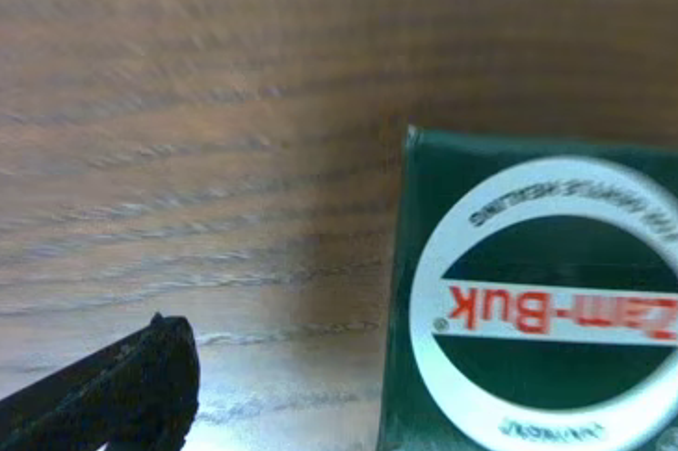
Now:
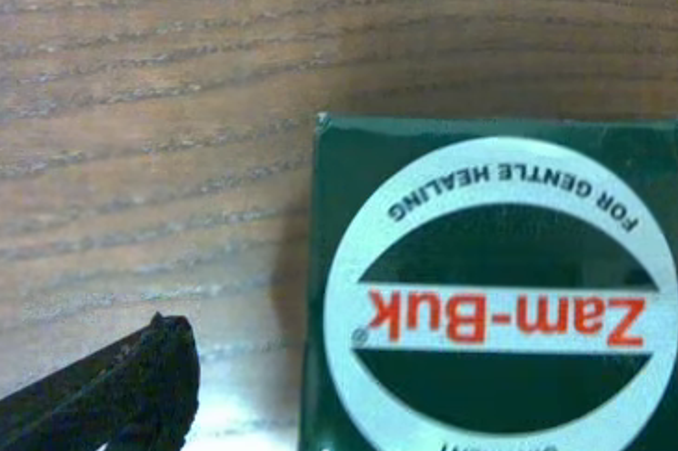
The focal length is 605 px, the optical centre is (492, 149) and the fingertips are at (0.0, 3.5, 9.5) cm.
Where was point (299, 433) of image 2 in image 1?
[381, 405]
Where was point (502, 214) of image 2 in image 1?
[566, 224]
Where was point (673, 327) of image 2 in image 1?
out of view
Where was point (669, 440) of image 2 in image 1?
out of view
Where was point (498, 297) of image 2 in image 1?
[560, 295]
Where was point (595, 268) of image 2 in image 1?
[642, 273]
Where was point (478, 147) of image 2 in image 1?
[548, 165]
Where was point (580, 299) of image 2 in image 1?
[629, 299]
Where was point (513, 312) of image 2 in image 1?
[572, 308]
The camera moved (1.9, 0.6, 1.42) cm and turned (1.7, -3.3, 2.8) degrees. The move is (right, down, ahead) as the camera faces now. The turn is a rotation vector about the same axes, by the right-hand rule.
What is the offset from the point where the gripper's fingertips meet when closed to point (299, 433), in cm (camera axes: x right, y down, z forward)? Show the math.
Same point in image 1: (381, 405)
Lens distortion: small
With the camera's turn undone = (381, 405) rotated by (-1.7, 3.3, -2.8) degrees = (429, 429)
Disparity in x = 429 − 299 = 130 px
Pixels from centre = 429 − 492 = -63 px
Depth = (focal length × move right − pixels from centre × move ahead) / disparity = (605 × 1.9 − (-63) × 1.42) / 130 = (1149.5 − (-89.46)) / 130 = 1238.96 / 130 = 9.5 cm
Right of the camera = (x − centre x) × depth / focal length = (299 − 492) × 9.5 / 605 = -3.0 cm
Down from the camera = (y − centre y) × depth / focal length = (433 − 149) × 9.5 / 605 = 4.5 cm
Offset = (right, down, depth) − fingertips = (-3.0, 4.5, 9.5) − (0.0, 3.5, 9.5) = (-3.0, 1.0, 0.0) cm
Would the fingertips close on that exact spot? maybe
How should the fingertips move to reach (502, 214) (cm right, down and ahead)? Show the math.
Same point in image 1: (566, 224)
Lens distortion: small
With the camera's turn undone = (566, 224) rotated by (-1.7, 3.3, -2.8) degrees = (606, 238)
Disparity in x = 606 − 502 = 104 px
Pixels from centre = 606 − 492 = 114 px
Depth = (focal length × move right − pixels from centre × move ahead) / disparity = (605 × 1.9 − 114 × 1.42) / 104 = (1149.5 − 161.88) / 104 = 987.62 / 104 = 9.5 cm
Right of the camera = (x − centre x) × depth / focal length = (502 − 492) × 9.5 / 605 = 0.2 cm
Down from the camera = (y − centre y) × depth / focal length = (214 − 149) × 9.5 / 605 = 1.0 cm
Offset = (right, down, depth) − fingertips = (0.2, 1.0, 9.5) − (0.0, 3.5, 9.5) = (0.2, -2.5, 0.0) cm
Would the fingertips close on that exact spot? no
